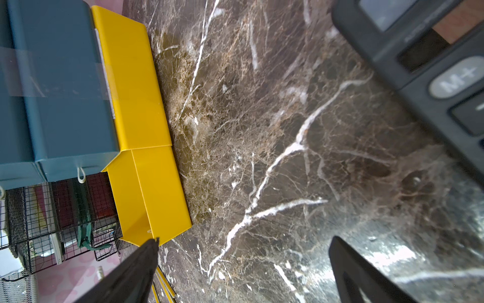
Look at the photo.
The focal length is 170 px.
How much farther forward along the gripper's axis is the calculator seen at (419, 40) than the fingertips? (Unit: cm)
2.8

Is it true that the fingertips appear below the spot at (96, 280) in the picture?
no

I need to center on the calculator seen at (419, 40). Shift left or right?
right

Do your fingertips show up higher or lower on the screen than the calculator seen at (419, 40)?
lower

